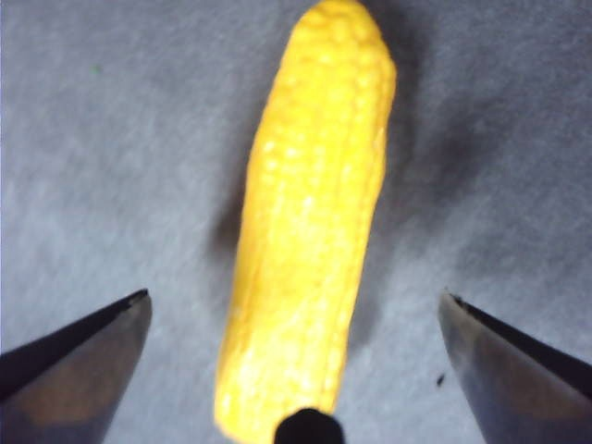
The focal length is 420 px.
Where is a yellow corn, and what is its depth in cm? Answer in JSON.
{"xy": [315, 171], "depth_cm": 11.0}
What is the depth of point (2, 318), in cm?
17.5
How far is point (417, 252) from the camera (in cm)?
14.9
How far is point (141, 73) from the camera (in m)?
0.142
